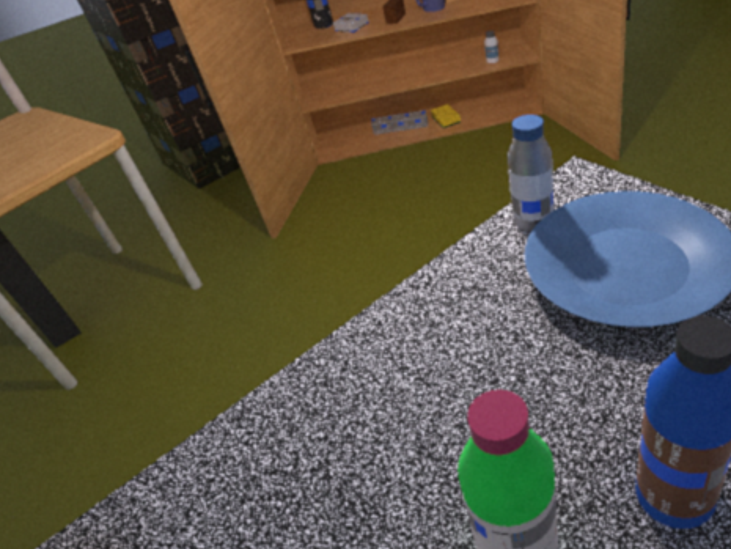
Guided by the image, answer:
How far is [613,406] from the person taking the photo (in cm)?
45.5

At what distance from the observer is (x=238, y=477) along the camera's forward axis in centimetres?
49.9

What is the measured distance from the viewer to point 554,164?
183.6cm

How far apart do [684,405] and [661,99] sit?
2006 millimetres

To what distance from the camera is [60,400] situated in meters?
1.556

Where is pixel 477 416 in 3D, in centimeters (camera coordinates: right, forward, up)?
(5.6, 29.6, -7.0)

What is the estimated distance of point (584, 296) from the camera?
541 millimetres

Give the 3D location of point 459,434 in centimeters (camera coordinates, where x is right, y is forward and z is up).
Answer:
(7.6, 47.4, -12.7)

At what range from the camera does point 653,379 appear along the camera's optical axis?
33.0 centimetres

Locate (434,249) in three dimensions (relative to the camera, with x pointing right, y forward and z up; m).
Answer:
(0.194, 1.656, 0.068)

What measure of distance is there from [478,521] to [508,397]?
7.9cm

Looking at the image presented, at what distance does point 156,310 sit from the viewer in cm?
173.3

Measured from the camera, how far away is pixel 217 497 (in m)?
0.490

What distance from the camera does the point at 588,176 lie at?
0.692 m
